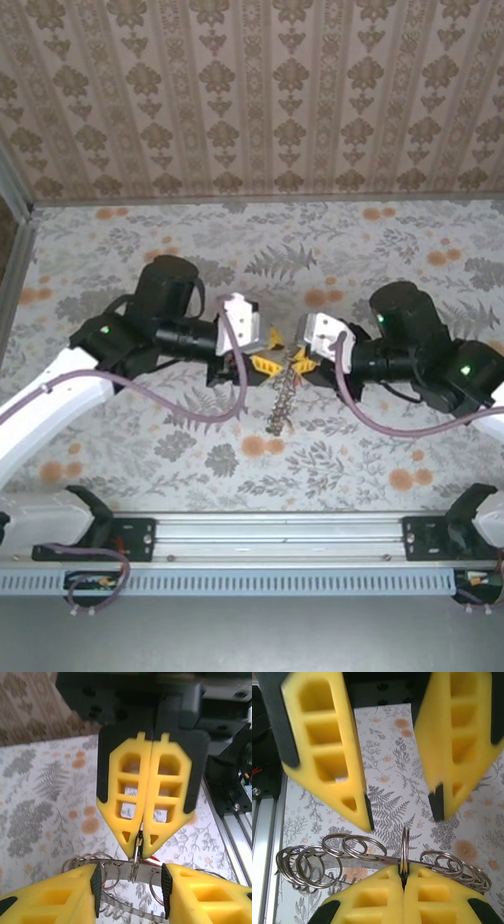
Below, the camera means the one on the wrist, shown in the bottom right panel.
Checking: how far is the aluminium rail at pixel column 257, row 830 from my camera right now? Report lengths in metres. No need to be exact.
Approximately 0.35m
In order to align with the aluminium rail at pixel column 257, row 830, should the arm translate left or right?
Left
